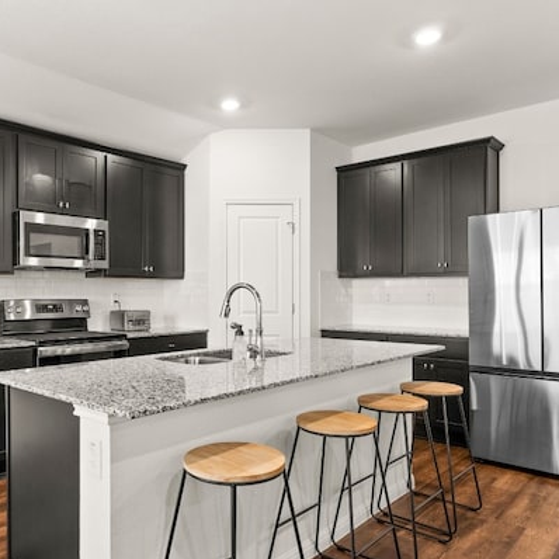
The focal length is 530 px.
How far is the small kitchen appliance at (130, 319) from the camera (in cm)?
482.4
